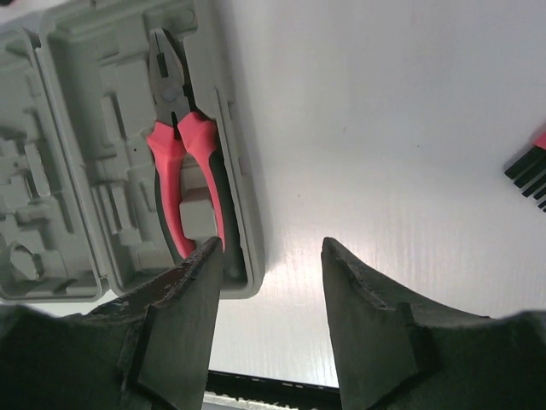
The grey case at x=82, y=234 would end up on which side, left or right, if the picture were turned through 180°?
Right.

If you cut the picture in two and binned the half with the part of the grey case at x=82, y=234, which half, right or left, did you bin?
Left.

